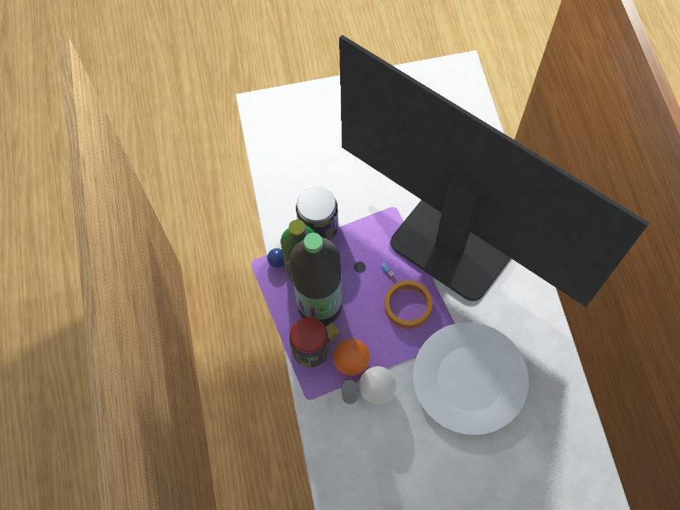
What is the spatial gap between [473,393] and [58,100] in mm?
1980

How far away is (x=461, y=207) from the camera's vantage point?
4.899ft

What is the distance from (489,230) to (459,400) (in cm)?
32.5

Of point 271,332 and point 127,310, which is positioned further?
point 271,332

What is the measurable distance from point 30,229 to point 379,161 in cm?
154.1

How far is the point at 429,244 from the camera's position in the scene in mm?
1700

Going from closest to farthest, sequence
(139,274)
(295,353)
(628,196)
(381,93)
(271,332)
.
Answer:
(381,93) → (295,353) → (628,196) → (139,274) → (271,332)

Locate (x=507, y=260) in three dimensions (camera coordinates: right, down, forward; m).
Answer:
(0.337, 0.011, 1.684)

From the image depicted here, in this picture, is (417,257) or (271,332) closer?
(417,257)

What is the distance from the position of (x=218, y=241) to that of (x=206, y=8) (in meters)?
0.939

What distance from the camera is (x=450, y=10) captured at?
3.041 metres

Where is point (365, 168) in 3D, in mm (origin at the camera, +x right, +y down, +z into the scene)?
(53, -184, 1785)

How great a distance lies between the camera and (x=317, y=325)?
5.046 feet

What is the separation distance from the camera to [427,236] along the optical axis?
170.7 cm

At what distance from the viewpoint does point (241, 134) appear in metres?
2.846

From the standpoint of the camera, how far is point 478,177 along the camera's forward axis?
142.4cm

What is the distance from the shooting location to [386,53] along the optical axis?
2.970m
